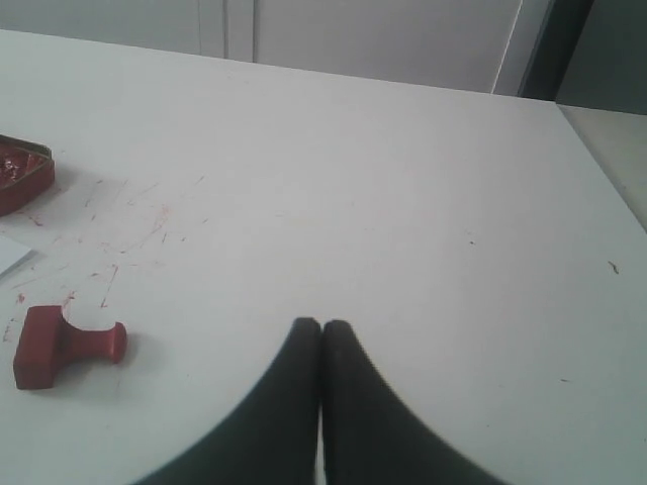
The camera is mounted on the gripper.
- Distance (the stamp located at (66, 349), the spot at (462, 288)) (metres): 0.264
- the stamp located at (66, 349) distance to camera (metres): 0.295
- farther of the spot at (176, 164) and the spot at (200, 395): spot at (176, 164)
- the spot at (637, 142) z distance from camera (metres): 0.581
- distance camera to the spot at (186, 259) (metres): 0.376
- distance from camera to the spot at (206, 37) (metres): 0.827
